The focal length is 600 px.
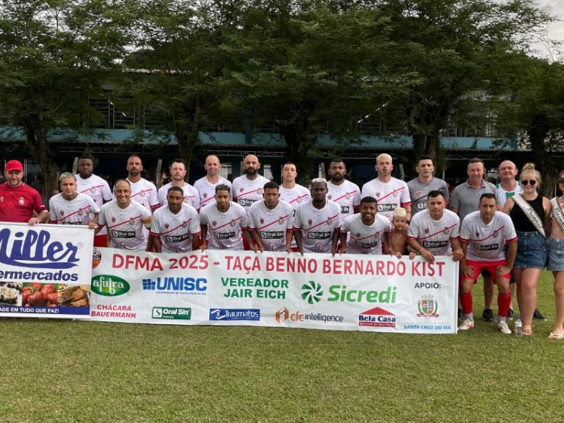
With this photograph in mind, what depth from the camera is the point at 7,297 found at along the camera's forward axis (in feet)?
22.1

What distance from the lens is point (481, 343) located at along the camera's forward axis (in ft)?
19.8

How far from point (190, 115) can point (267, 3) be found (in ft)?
16.7

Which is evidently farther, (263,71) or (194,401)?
(263,71)

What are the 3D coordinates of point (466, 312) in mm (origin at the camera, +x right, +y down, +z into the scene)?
(2131, 1164, 6842)

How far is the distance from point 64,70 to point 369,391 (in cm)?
2010

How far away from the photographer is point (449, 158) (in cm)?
3081

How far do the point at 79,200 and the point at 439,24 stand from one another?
61.6 ft

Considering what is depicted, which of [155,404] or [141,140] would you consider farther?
[141,140]

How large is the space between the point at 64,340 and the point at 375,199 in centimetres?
370

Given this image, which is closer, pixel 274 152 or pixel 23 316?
pixel 23 316

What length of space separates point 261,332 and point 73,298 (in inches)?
87.4

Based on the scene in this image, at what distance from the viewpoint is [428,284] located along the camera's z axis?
21.8 feet

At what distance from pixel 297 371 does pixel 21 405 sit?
2.14m

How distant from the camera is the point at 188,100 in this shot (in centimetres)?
2246

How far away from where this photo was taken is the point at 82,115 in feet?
77.7

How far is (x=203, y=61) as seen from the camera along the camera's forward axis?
21925mm

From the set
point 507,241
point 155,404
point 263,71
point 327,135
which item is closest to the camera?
point 155,404

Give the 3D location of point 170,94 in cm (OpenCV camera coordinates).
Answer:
(-423, -441, 2278)

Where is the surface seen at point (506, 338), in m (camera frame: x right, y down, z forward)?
(2.38, 1.35, 6.30)

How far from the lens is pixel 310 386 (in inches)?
179

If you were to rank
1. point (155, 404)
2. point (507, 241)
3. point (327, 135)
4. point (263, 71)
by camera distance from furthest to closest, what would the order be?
1. point (327, 135)
2. point (263, 71)
3. point (507, 241)
4. point (155, 404)

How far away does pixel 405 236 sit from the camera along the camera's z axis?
6.84 metres
